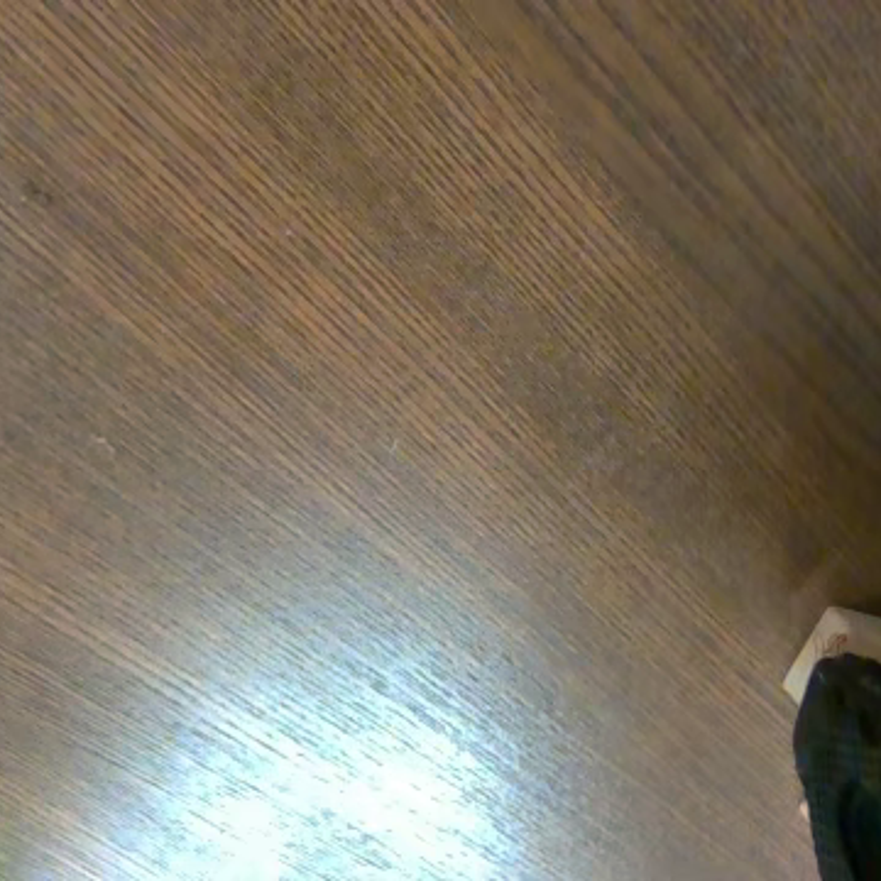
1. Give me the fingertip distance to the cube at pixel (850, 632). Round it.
Approximately 20 cm.
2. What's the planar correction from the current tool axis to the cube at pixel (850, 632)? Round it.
Right by 14 cm and down by 8 cm.
